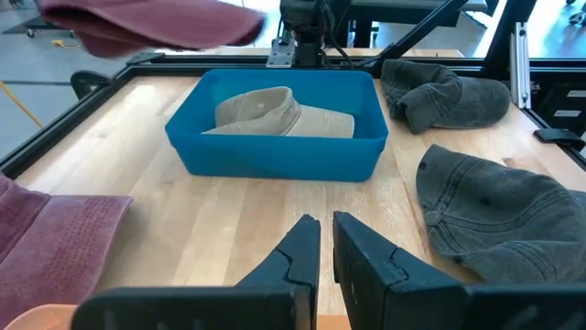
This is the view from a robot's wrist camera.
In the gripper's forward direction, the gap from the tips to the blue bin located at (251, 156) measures 22.4 centimetres.
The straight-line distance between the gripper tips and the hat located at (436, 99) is 39.2 centimetres.
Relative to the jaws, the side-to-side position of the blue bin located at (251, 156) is 6.1 centimetres left.
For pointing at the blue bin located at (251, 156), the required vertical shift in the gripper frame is down.
